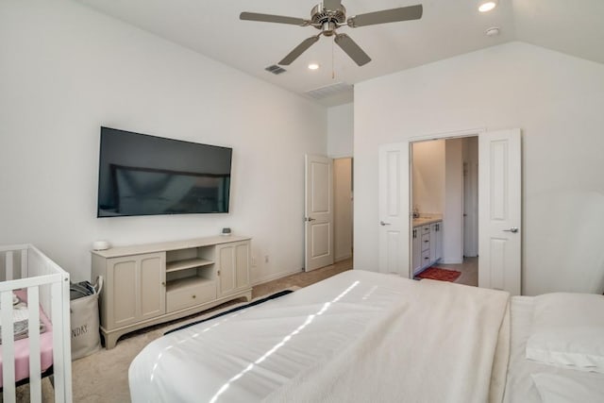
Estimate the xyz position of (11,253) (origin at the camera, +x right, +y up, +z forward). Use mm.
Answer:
(-2287, -409, 2234)

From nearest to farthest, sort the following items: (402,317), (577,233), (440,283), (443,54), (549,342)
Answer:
(549,342)
(402,317)
(440,283)
(577,233)
(443,54)

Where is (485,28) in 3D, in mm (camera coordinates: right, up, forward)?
(1900, 1787, 2934)

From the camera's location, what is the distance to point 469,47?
10.9 ft

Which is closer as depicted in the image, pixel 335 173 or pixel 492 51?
pixel 492 51

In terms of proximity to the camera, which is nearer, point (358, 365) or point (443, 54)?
point (358, 365)

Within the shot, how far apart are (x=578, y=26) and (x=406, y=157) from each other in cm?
194

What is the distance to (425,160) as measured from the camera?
5.66 metres

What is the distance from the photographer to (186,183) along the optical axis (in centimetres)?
329

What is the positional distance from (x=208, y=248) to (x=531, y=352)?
2.98 meters

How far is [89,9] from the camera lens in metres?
2.65

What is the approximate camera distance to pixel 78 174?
8.57 feet

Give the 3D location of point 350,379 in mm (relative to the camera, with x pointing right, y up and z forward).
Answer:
(169, -621, 987)

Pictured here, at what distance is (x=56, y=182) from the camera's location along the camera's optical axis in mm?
2492

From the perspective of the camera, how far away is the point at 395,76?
4.01 metres

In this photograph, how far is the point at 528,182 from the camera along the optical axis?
312 centimetres

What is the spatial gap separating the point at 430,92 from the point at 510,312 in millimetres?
3010

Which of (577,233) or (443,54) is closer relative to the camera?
(577,233)

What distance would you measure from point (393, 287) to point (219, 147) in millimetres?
2659

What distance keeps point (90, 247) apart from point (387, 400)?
9.53ft

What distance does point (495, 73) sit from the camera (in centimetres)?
328

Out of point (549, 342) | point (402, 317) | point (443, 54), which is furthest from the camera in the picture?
point (443, 54)

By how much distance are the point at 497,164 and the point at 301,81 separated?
2.84 meters
